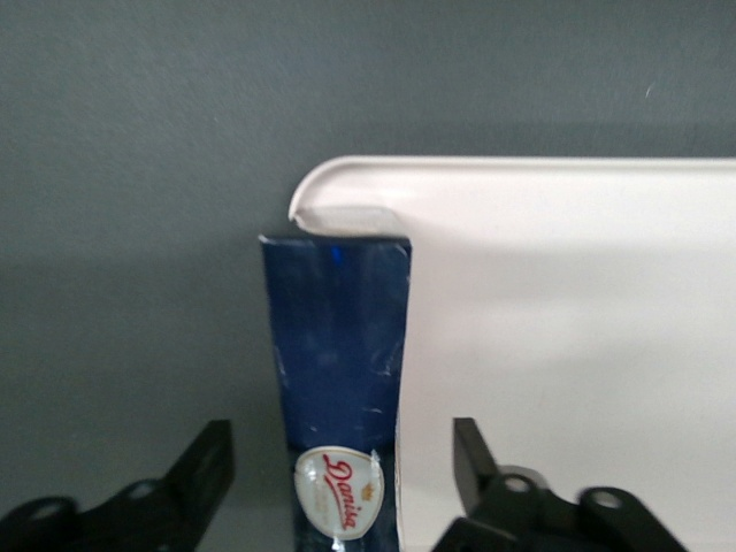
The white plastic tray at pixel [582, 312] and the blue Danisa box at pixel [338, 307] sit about 189 mm from each other.
